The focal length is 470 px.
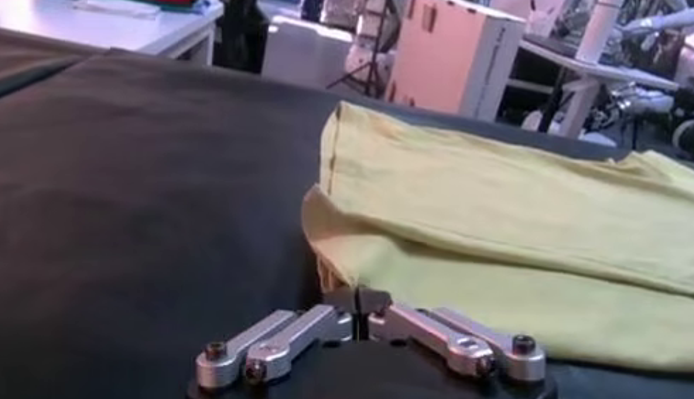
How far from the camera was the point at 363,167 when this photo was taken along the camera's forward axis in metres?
0.401

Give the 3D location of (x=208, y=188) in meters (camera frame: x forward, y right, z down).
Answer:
(0.321, -0.097, -0.007)

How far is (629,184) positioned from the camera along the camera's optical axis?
50.0cm

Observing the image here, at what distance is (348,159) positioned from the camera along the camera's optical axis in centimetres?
40.8

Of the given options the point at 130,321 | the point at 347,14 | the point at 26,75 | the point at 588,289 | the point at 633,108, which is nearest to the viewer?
the point at 130,321

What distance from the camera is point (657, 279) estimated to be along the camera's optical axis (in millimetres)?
328

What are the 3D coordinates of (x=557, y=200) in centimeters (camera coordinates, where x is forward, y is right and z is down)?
(42.6, 19.1, 0.0)

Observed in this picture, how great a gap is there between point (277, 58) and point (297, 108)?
12.613ft

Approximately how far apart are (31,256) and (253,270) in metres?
0.111

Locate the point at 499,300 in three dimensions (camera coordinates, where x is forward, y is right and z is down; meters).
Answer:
(0.285, 0.092, 0.061)

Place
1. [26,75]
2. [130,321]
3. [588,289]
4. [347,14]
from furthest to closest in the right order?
[347,14], [26,75], [588,289], [130,321]

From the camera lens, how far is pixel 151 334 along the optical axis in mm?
206

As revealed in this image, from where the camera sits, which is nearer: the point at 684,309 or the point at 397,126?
the point at 684,309

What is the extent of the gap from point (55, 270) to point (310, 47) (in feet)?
15.864

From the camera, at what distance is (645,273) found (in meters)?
0.335

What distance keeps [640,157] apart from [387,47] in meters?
3.587

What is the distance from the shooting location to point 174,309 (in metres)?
0.222

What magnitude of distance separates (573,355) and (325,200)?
164mm

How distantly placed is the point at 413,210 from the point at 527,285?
0.097 meters

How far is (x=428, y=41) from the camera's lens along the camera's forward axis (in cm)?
146.7

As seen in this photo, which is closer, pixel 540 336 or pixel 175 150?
pixel 540 336

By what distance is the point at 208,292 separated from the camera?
0.774 ft

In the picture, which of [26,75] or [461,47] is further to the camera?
[461,47]
